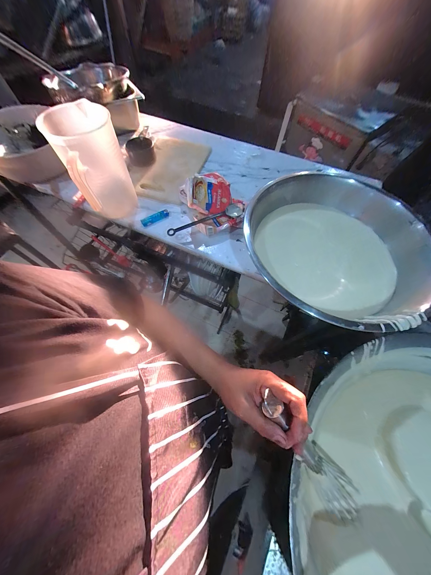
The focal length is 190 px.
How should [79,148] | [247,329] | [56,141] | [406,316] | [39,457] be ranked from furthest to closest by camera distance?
[247,329] > [79,148] > [56,141] > [406,316] > [39,457]

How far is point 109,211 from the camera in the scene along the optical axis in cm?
53.3

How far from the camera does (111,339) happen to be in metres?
0.207

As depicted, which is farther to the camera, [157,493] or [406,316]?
[406,316]

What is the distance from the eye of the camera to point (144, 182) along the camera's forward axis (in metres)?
0.569

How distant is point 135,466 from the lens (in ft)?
0.510

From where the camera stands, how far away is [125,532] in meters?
0.133

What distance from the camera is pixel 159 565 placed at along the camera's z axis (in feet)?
0.443

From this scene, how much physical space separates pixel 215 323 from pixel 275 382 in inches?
44.03

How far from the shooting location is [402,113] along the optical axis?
1.017 meters

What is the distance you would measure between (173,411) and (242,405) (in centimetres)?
8.3

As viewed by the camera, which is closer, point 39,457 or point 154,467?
point 39,457

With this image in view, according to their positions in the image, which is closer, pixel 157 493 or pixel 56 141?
pixel 157 493

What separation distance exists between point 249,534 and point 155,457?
53.1cm

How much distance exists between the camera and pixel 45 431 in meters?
0.130

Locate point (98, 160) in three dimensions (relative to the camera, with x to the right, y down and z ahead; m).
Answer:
(-0.267, -0.291, 0.436)

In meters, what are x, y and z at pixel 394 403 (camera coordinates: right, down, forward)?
(0.349, 0.226, 0.372)

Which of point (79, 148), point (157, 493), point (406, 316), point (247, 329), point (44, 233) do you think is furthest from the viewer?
point (247, 329)

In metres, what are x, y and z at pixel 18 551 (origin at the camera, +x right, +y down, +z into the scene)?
(-0.103, 0.138, 0.100)

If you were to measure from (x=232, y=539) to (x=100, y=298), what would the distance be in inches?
25.07

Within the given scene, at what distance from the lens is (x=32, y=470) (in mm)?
119

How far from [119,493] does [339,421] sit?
37.7 centimetres

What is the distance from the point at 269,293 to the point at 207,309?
1.507 ft
